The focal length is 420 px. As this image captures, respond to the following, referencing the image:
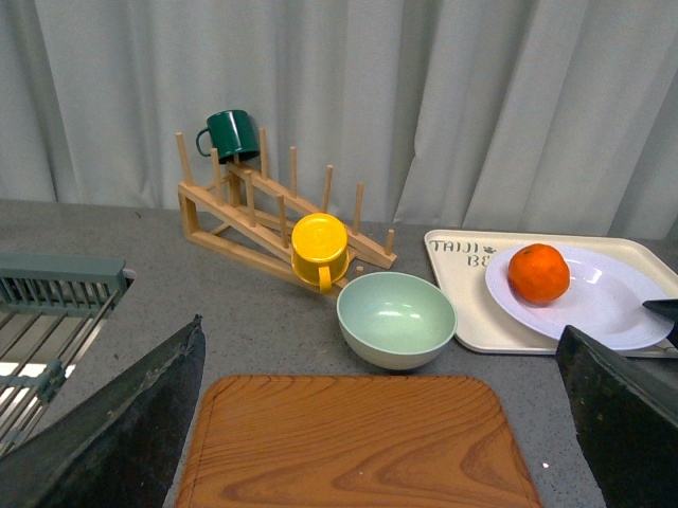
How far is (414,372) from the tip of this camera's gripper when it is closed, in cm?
39.8

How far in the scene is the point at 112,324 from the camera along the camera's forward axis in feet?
1.72

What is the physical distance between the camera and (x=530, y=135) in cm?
66.0

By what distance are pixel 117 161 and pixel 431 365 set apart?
2.006ft

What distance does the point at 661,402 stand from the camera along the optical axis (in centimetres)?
7.2

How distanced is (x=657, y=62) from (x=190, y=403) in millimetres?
780

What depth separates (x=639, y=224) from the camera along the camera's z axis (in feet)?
2.54

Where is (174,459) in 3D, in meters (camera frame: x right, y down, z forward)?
(-0.034, 0.041, 0.086)

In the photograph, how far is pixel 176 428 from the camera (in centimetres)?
8.5

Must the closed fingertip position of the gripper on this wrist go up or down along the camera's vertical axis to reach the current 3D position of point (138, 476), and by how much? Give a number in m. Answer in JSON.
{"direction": "down", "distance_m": 0.019}

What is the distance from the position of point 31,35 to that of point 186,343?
777mm

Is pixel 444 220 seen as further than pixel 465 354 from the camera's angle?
Yes

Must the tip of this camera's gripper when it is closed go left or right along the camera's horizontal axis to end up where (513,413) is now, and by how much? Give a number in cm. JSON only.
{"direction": "right", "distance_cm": 17.2}

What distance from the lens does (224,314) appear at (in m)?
0.54

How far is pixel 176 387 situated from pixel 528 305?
589 mm

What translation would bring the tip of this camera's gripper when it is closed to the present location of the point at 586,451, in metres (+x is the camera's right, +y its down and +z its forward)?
(0.042, 0.022, -0.013)

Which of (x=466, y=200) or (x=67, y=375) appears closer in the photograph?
(x=67, y=375)

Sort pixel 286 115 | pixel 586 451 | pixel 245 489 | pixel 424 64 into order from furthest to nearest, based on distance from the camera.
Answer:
pixel 286 115
pixel 424 64
pixel 245 489
pixel 586 451

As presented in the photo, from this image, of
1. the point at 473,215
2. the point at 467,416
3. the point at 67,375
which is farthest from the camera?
the point at 473,215

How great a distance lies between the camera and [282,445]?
0.38m

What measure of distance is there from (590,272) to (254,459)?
561mm

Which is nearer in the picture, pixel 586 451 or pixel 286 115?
pixel 586 451

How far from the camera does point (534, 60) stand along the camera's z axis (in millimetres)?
596

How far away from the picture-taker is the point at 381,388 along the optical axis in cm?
44.3

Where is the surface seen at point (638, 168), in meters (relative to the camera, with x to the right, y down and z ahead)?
(0.517, -0.158, 0.722)

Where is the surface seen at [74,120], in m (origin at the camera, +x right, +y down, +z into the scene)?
(-0.424, -0.225, 0.672)

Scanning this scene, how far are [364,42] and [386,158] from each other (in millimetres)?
175
